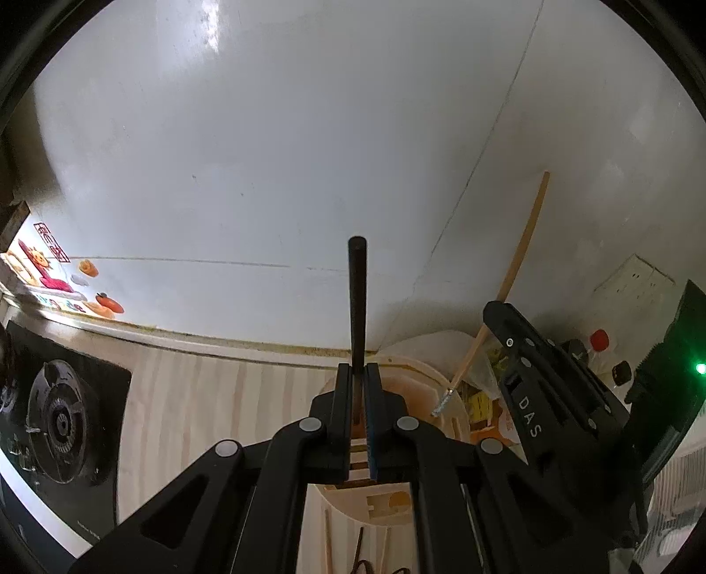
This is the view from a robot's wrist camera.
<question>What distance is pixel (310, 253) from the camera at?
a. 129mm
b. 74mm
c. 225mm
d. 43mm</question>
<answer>c. 225mm</answer>
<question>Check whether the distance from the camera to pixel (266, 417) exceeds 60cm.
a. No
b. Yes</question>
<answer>a. No</answer>
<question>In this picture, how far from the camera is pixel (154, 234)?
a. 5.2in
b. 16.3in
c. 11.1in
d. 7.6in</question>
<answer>d. 7.6in</answer>
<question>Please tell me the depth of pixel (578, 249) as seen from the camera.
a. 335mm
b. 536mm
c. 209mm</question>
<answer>c. 209mm</answer>
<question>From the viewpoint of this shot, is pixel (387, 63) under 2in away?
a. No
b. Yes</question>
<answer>a. No</answer>
